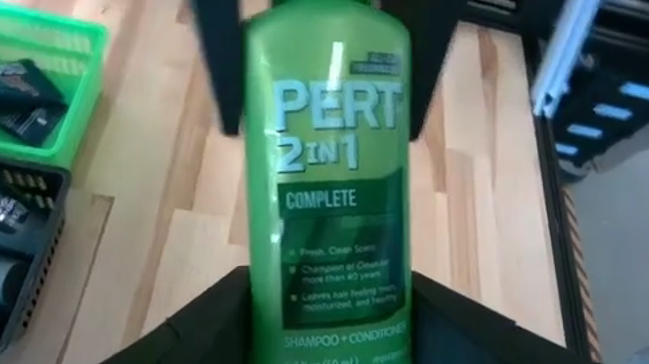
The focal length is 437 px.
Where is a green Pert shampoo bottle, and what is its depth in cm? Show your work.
Location: (327, 182)
Edge pixels: (247, 184), (407, 184)
Span in the image = 407 - 247 = 160 px
Actual span ≈ 3.2 cm
Depth = focal length * actual span / span in the image = 437 * 3.2 / 160 = 8.7 cm
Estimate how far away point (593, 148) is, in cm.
62.1
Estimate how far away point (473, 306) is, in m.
0.083
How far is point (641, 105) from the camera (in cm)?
53.6
